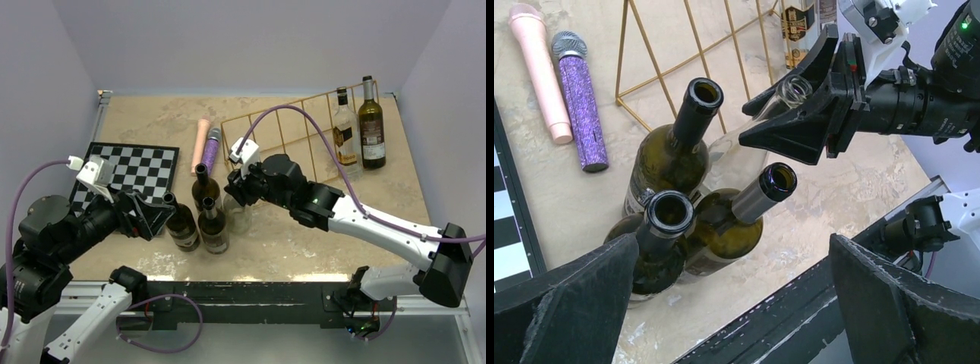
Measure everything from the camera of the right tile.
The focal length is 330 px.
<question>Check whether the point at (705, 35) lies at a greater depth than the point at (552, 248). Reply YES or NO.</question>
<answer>YES.</answer>
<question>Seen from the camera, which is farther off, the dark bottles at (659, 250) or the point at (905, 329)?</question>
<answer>The dark bottles at (659, 250).</answer>
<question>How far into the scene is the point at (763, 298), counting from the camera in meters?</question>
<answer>0.508 metres.</answer>
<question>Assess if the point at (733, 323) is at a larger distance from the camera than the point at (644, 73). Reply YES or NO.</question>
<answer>NO.</answer>
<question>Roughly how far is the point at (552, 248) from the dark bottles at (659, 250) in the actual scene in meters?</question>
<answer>0.269 metres.</answer>
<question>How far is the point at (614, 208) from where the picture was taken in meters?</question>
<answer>0.478 metres.</answer>
